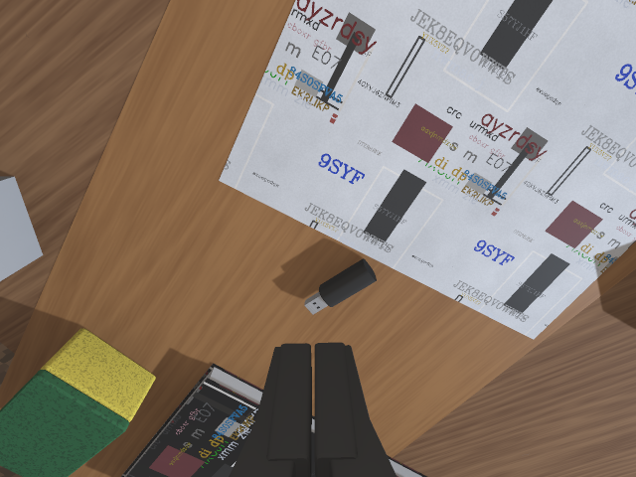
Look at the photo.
From this vantage point, how far off is the plug at 342,286?
A. 36.9 centimeters
B. 73.0 centimeters
C. 18.7 centimeters
=> C. 18.7 centimeters
Camera distance of the sponge at 71,408?
A. 8.9 centimeters
B. 1.9 centimeters
C. 4.2 centimeters
D. 19.1 centimeters
=> D. 19.1 centimeters
Can you tell me whether the point at 123,413 or the point at 348,133 is closer to the camera?
A. the point at 123,413
B. the point at 348,133
=> B. the point at 348,133
How far does the point at 25,257 lie from the point of view of this shot?
A. 18.6 centimeters
B. 33.5 centimeters
=> A. 18.6 centimeters
camera to the point at 271,267 longer than camera to the point at 378,141?
A. Yes
B. No
=> A. Yes
Based on this photo, what's the distance between the point at 25,257 and the sponge at 71,408?
A. 5.1 centimeters
B. 8.7 centimeters
C. 1.8 centimeters
D. 3.0 centimeters
=> B. 8.7 centimeters
